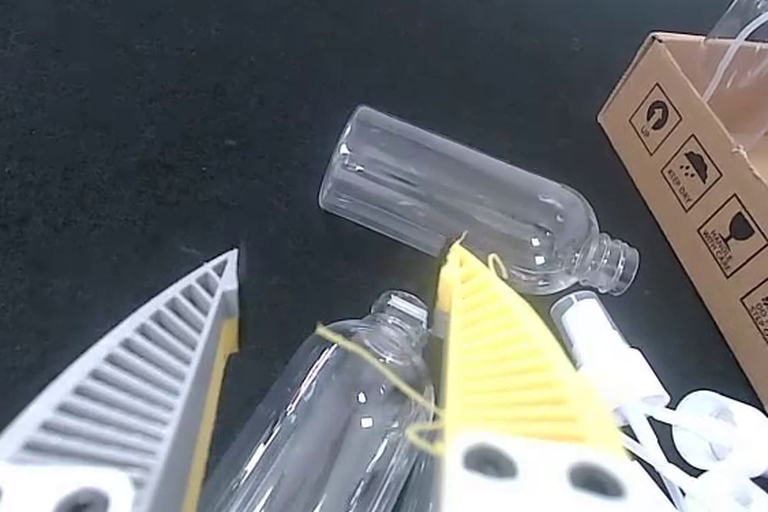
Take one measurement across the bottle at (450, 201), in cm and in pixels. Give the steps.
True size ≈ 11.6 cm
Edge pixels: (333, 154), (634, 275)
Size in pixels = √((634 - 333)² + (275 - 154)²) = 324 px
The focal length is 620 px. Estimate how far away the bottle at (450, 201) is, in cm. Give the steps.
Depth = focal length · true size / size in pixels = 620 · 11.6 / 324 = 22.2 cm
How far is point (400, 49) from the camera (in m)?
0.341
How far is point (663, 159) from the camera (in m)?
0.280
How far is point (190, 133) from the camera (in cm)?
27.0
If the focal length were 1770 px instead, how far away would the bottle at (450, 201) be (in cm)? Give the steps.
Depth = focal length · true size / size in pixels = 1770 · 11.6 / 324 = 63.4 cm
